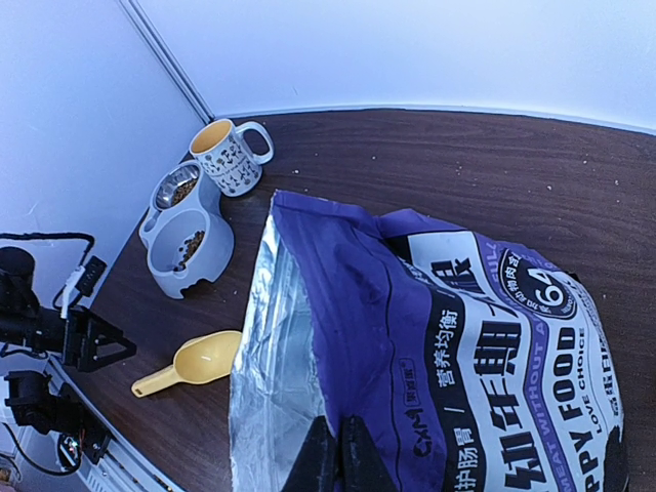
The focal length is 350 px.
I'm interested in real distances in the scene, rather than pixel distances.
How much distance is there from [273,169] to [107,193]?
40.1 cm

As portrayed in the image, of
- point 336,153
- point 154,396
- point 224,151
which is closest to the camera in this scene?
point 154,396

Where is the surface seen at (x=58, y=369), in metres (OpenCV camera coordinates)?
(-0.575, 0.264, 0.538)

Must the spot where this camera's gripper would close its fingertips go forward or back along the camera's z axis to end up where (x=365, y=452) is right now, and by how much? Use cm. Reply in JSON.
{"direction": "back", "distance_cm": 2.2}

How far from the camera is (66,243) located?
1.927 feet

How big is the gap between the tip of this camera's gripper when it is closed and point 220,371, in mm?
381

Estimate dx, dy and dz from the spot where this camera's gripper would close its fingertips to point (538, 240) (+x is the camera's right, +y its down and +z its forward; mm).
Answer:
(256, -59, 292)

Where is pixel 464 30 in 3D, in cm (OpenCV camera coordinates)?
(20.9, -33.8, 45.3)

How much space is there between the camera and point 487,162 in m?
0.477

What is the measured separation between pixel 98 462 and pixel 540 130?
898mm

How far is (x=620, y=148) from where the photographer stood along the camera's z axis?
0.405 metres

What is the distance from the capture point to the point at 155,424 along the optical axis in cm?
41.1

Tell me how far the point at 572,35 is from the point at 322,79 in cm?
47.5

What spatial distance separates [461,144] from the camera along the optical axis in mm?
514

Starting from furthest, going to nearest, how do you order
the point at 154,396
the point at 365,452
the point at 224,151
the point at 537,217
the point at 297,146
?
the point at 297,146
the point at 224,151
the point at 154,396
the point at 537,217
the point at 365,452

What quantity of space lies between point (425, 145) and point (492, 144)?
0.359ft

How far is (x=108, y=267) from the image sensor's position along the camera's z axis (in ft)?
2.251

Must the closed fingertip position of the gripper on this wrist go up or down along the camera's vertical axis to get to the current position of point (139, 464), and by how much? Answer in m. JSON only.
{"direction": "down", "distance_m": 0.266}

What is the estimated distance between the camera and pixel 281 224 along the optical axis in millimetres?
166

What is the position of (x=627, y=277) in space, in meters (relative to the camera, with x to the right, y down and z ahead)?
(0.355, 0.040, 0.313)

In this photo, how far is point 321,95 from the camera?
0.690 metres

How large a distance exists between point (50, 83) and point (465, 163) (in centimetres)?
79.9

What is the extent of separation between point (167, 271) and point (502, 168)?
0.553m

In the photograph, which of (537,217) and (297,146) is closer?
(537,217)

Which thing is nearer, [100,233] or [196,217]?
[196,217]

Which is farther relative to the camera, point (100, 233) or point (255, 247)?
point (100, 233)

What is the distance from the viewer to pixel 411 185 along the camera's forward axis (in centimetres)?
50.0
